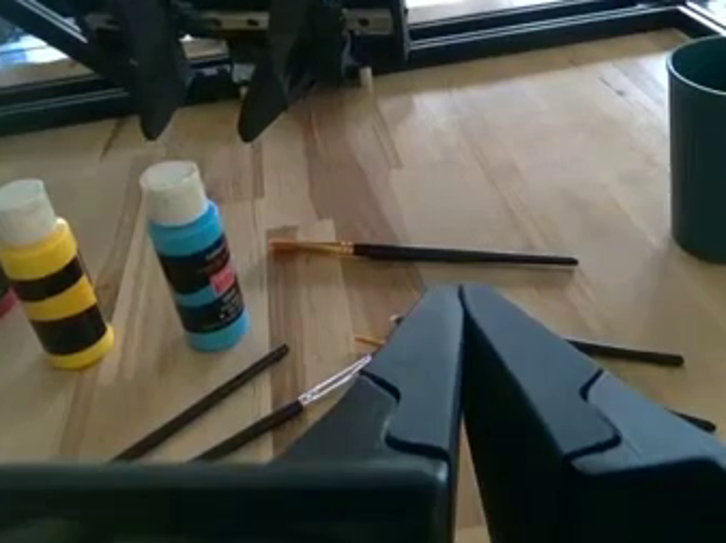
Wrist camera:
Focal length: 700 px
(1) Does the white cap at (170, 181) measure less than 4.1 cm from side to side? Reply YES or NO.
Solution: YES.
